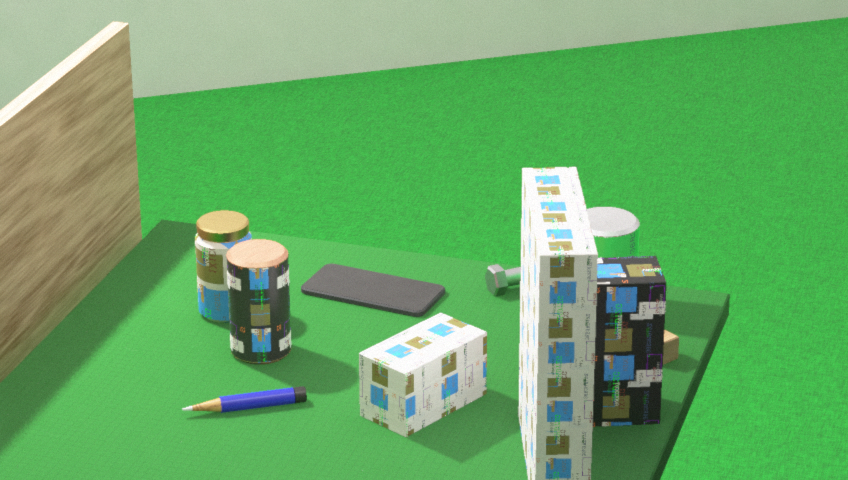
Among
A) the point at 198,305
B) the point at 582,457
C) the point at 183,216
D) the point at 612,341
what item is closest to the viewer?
the point at 582,457

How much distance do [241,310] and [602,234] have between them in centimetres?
40.5

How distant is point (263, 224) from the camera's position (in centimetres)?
430.4

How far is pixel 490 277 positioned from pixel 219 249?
31.8 cm

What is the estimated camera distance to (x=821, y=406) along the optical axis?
3.667 metres

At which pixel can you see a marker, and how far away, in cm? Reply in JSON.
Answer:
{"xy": [253, 400], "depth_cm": 236.7}

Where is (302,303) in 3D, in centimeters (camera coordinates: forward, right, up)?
(259.6, -13.8, -7.2)

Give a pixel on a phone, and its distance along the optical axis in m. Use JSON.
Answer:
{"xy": [373, 290], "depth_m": 2.607}

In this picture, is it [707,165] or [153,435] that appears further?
[707,165]

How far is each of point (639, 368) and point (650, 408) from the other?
49 millimetres

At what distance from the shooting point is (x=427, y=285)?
103.07 inches

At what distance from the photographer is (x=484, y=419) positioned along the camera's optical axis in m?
2.355

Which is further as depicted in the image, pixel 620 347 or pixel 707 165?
pixel 707 165

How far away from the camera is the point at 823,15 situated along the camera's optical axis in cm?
531.4

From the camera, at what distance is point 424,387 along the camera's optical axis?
2320 mm

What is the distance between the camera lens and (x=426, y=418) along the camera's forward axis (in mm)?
2338

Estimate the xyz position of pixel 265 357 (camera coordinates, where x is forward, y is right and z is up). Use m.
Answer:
(2.457, -0.170, -0.126)

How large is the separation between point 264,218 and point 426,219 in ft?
1.007

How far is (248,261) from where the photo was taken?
7.923 feet
